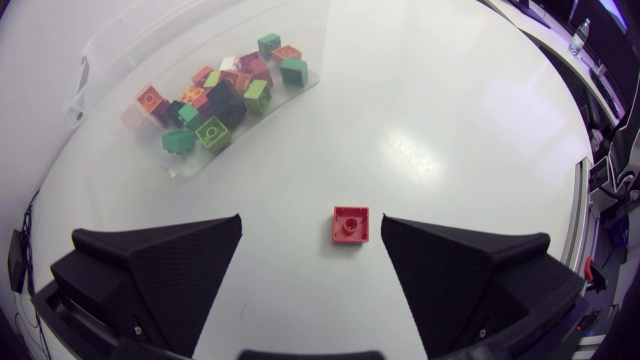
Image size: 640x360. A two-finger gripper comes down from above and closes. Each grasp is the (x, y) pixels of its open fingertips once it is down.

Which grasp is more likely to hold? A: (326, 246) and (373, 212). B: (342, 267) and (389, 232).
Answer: A

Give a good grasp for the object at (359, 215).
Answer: [[321, 226], [376, 227]]

